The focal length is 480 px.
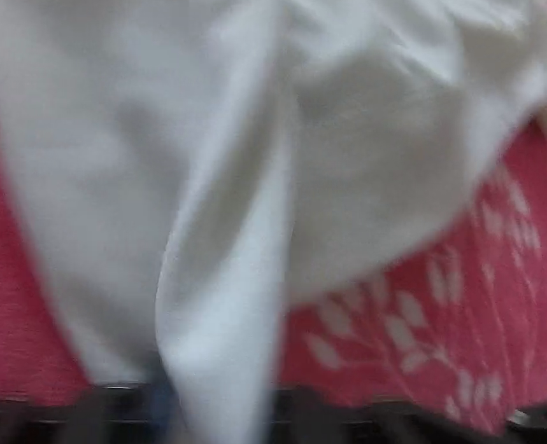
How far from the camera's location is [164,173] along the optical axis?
13.3cm

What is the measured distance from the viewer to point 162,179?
133 mm

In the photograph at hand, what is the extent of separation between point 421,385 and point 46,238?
190 millimetres

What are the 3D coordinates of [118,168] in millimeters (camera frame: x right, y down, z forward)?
(-44, -16, 133)

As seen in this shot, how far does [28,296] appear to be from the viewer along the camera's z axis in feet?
0.468

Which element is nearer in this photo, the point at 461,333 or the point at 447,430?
the point at 447,430

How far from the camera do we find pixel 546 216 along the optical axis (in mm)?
356

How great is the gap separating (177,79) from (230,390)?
0.287 feet

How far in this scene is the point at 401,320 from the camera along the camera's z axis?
229 mm

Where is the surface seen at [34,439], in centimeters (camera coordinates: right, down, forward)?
(-4.5, 4.2, 7.8)

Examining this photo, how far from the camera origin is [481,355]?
0.260 metres

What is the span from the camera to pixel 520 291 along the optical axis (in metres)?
0.303

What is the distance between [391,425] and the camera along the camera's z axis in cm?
8.6

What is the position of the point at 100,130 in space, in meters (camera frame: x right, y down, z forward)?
(-0.050, -0.028, 0.133)

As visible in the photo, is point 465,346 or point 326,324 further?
point 465,346

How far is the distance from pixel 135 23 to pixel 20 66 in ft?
0.125

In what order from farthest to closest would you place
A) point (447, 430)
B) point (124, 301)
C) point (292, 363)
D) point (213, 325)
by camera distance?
point (292, 363) → point (124, 301) → point (213, 325) → point (447, 430)

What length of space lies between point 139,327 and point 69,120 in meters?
0.065

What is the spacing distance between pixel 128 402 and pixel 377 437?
0.054m

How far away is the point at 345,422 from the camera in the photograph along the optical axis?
0.091 meters

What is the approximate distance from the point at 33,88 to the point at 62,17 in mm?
27

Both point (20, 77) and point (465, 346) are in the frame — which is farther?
point (465, 346)

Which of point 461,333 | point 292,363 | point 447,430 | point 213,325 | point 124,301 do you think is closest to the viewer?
point 447,430
